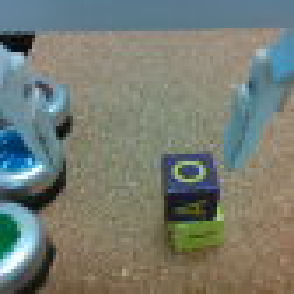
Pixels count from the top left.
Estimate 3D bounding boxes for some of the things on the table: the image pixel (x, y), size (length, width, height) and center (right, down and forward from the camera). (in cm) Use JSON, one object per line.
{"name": "green letter block", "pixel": [187, 236], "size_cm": [4.0, 1.4, 3.3], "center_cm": [3.6, 6.3, 26.9]}

